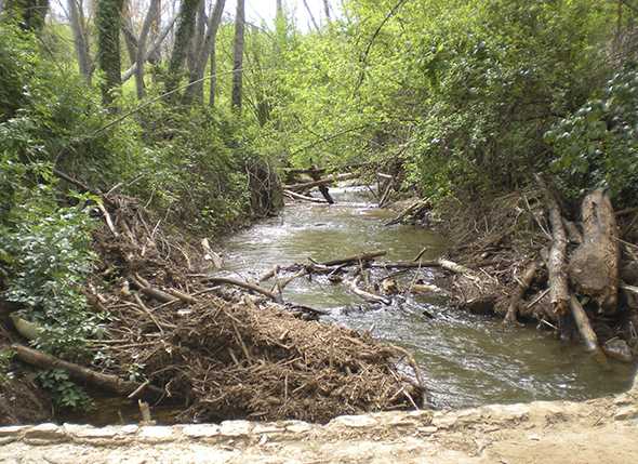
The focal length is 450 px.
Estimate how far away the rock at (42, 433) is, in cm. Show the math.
Edge pixels: (23, 435), (66, 437)
Real size ≈ 26.3 cm
Size in pixels = √((66 − 23)² + (437 − 435)²) = 43 px
Distance from the camera = focal length × real size ÷ size in pixels = 450 × 26.3 ÷ 43 = 275.2 cm
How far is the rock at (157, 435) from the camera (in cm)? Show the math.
Edge pixels: (138, 434), (175, 434)
Real size ≈ 23.1 cm
Size in pixels = 175 − 138 = 37 px
Distance from the camera = focal length × real size ÷ size in pixels = 450 × 23.1 ÷ 37 = 280.9 cm
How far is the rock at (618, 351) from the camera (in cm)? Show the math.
Edge pixels: (603, 345), (633, 358)
Real size ≈ 35.1 cm
Size in pixels = √((633 − 603)² + (358 − 345)²) = 33 px
Distance from the camera = focal length × real size ÷ size in pixels = 450 × 35.1 ÷ 33 = 478.6 cm
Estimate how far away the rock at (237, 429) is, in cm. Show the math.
Edge pixels: (219, 428), (251, 428)
Real size ≈ 20.4 cm
Size in pixels = 251 − 219 = 32 px
Distance from the camera = focal length × real size ÷ size in pixels = 450 × 20.4 ÷ 32 = 286.9 cm
